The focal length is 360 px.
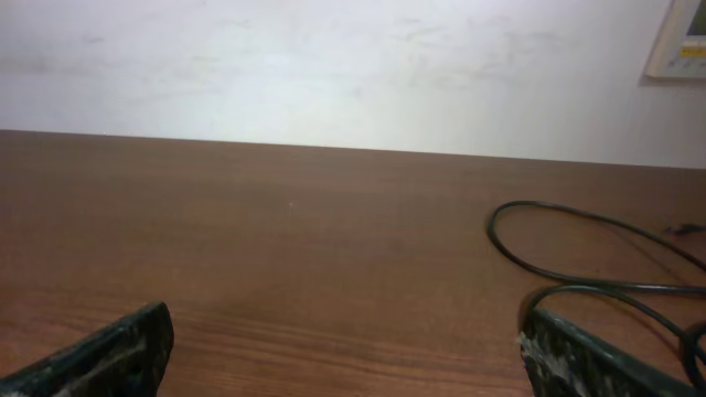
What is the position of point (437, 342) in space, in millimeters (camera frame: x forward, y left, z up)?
(287, -70, -117)

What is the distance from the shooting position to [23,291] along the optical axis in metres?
0.33

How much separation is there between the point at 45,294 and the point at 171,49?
1.399 feet

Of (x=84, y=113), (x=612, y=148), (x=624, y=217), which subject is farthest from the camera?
(x=84, y=113)

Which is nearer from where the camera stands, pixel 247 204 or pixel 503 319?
pixel 503 319

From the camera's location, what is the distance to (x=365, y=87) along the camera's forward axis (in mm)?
579

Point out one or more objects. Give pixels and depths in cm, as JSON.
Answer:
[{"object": "framed sheet", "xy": [682, 40], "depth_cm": 48.0}, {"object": "pale wall", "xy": [330, 66], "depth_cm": 57.1}]

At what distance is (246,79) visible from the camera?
0.60m

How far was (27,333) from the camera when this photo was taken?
29.3cm

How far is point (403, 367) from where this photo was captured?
0.879 feet

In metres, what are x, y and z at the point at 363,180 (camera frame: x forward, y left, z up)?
(0.530, -0.019, 0.024)

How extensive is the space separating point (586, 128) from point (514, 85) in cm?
13.8

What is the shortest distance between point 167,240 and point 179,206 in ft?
0.25

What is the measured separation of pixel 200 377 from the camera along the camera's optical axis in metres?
0.26

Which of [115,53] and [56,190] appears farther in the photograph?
[115,53]

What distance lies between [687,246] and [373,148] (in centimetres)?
43.3

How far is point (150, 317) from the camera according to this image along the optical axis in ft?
0.28

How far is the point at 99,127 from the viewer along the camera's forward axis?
68.4cm
